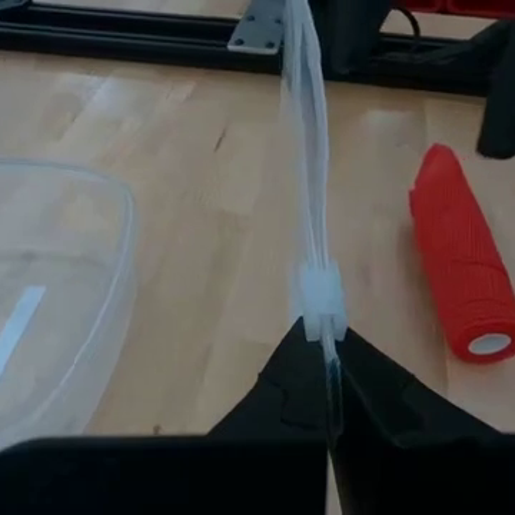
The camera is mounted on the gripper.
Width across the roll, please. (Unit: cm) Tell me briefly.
Maybe 4.1 cm.
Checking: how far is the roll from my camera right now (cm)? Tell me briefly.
The depth is 24.9 cm.
